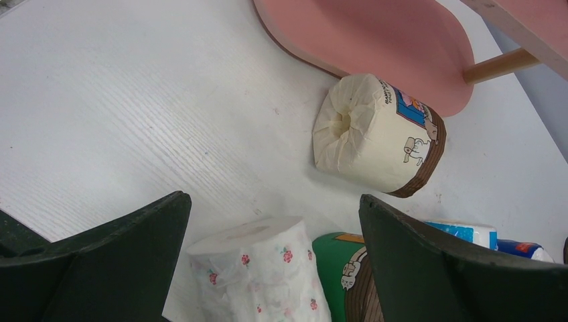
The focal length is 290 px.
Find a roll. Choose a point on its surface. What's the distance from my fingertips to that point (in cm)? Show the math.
Where the fingertips would meet: pixel (272, 197), depth ≈ 14.9 cm
Roll: pixel (253, 261), depth ≈ 21.8 cm
Forward = object depth - fingertip depth = 21.8 - 14.9 = 6.9 cm
Right of the fingertips ≈ -1.7 cm
Down from the fingertips ≈ 5.6 cm
Straight-line distance = √(forward² + right² + down²) = √(6.9² + (-1.7)² + 5.6²) = 9.0 cm
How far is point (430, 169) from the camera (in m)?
0.322
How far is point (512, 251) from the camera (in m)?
0.384
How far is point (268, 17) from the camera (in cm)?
32.3
